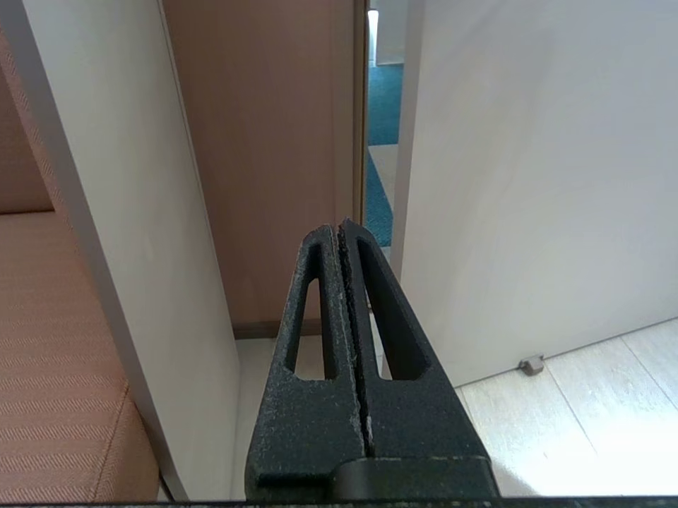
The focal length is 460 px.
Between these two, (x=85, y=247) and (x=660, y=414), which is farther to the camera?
(x=660, y=414)

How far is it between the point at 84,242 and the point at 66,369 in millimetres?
206

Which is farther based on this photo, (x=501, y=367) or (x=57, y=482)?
(x=501, y=367)

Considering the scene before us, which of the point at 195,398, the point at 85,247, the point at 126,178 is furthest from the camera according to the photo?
the point at 195,398

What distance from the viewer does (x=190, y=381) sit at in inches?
23.00

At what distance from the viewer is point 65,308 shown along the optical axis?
21.76 inches

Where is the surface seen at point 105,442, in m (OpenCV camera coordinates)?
(-0.219, 0.177, 0.404)

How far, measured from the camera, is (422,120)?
1.921 ft

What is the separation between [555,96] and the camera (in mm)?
624

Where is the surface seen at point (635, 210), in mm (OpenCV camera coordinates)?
(493, -72, 811)

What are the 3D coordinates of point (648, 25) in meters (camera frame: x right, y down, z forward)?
(0.380, -0.282, 0.603)

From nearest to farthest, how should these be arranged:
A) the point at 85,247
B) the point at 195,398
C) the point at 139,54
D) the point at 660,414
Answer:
the point at 85,247 < the point at 139,54 < the point at 195,398 < the point at 660,414

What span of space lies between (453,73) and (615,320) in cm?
71.8

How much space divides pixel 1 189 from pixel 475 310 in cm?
86.8

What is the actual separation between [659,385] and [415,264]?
2.030 feet

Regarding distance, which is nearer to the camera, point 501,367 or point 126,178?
point 126,178

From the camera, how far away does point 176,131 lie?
24.46 inches

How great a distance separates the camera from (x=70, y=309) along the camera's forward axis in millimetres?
552

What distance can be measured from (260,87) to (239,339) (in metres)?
0.578

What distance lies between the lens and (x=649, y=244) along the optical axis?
87.9cm

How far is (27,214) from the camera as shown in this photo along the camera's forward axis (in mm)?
749

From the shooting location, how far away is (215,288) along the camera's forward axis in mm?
798

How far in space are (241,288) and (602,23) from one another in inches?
30.99
